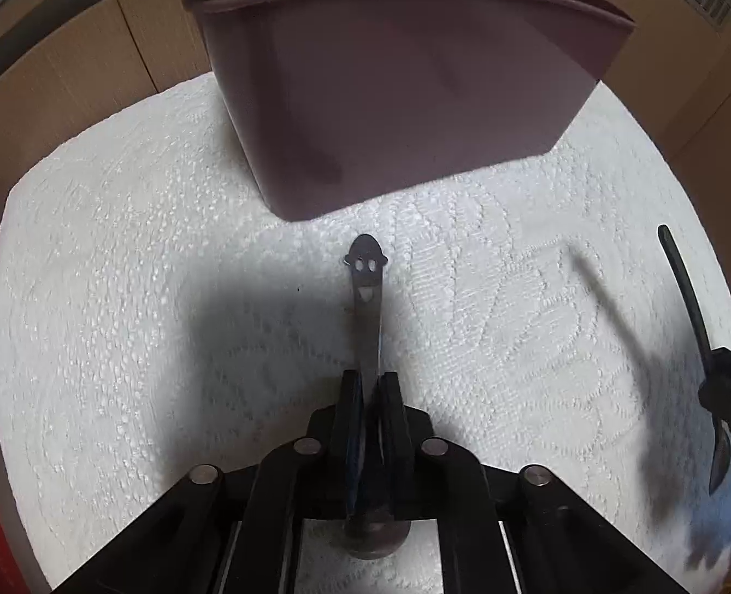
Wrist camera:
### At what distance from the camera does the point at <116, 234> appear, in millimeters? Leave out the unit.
139

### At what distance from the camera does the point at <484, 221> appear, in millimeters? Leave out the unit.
150

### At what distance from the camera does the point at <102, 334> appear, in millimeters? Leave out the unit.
123

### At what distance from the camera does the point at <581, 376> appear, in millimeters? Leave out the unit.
129

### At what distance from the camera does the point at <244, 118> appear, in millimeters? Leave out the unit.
86

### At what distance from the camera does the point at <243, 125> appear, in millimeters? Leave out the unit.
89

